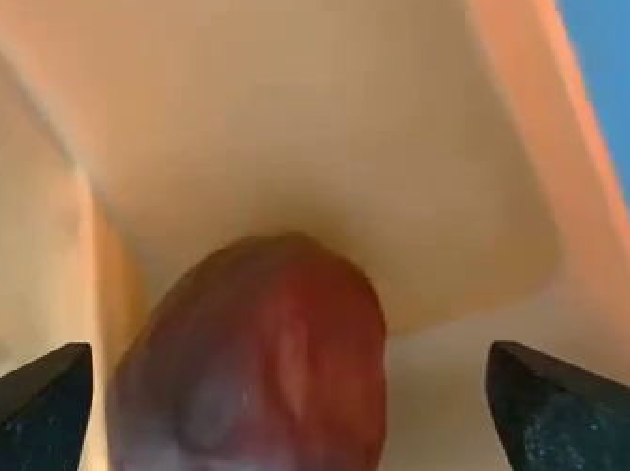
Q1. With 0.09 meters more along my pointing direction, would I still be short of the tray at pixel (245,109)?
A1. No

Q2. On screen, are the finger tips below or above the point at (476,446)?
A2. Above

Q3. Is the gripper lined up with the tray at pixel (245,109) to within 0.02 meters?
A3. No

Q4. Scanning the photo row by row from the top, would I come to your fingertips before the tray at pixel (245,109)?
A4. No

